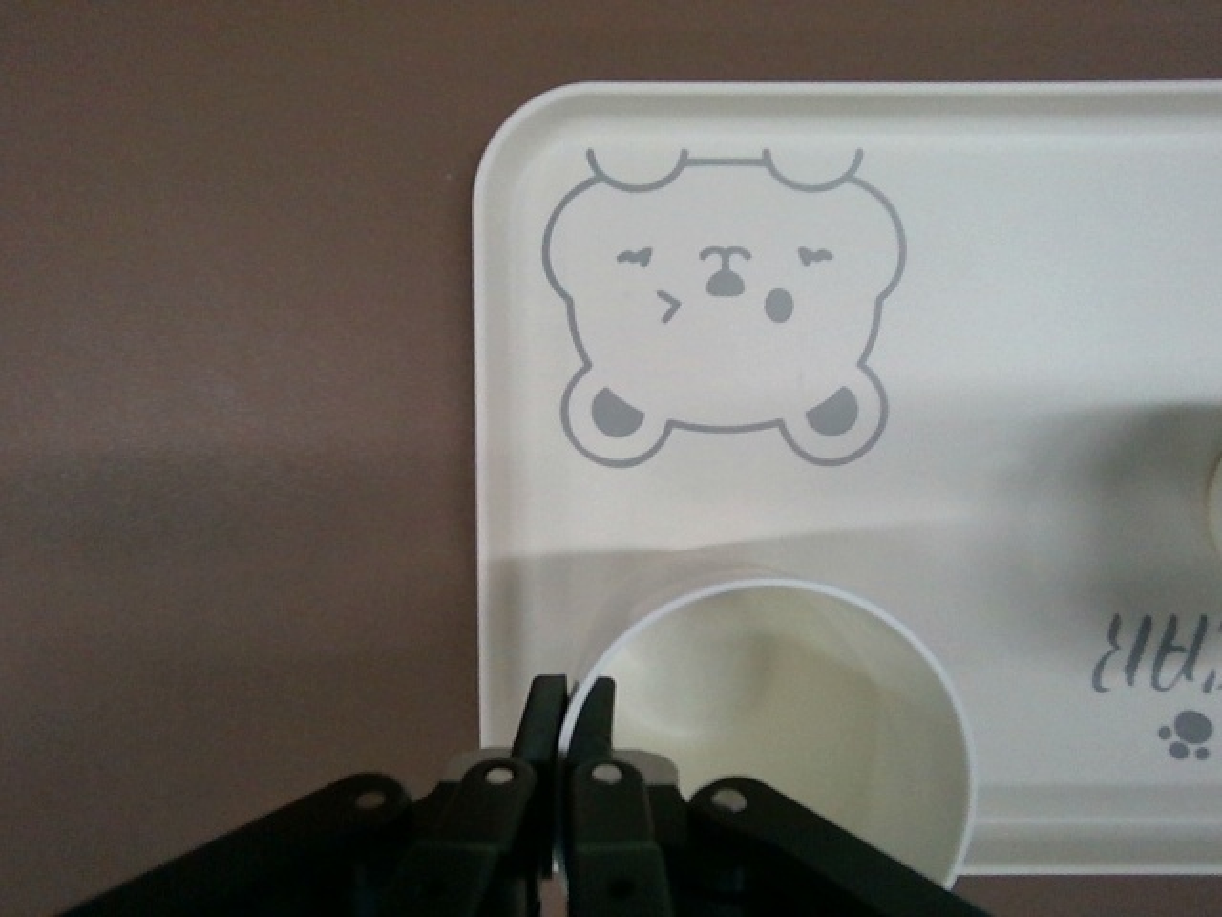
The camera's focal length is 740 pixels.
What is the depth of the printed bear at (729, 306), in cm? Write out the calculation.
Actual size ≈ 9.2 cm
Edge pixels: (564, 306), (884, 306)
Apparent size = 884 - 564 = 320 px
Distance from the camera = focal length * actual size / apparent size = 740 * 9.2 / 320 = 21.3 cm
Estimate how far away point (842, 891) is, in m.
0.09
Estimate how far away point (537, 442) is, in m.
0.21
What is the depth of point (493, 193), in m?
0.20
